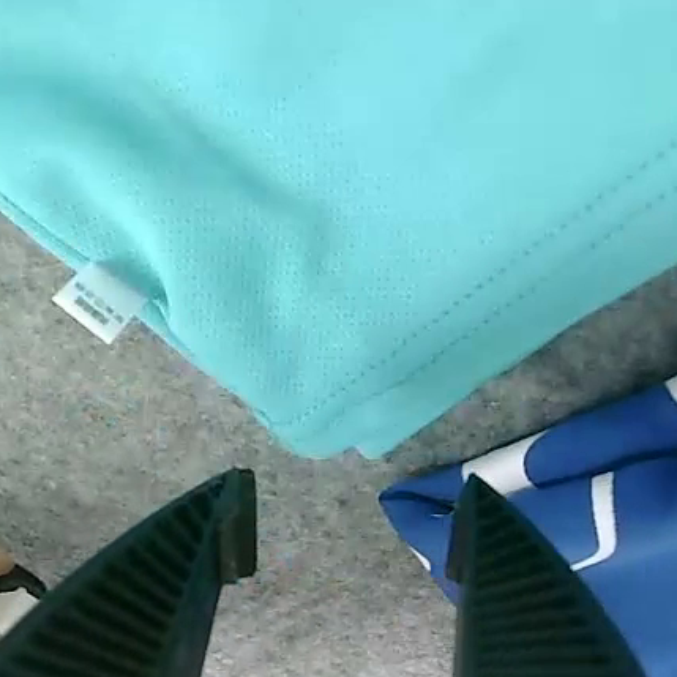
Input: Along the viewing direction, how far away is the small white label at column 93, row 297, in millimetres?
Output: It's 162 millimetres away.
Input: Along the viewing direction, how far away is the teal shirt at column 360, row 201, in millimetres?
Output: It's 143 millimetres away.
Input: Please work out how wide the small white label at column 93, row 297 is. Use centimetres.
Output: Looks like 1.5 centimetres.
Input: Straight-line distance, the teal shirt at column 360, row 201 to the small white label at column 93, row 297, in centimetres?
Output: Around 6.5 centimetres.
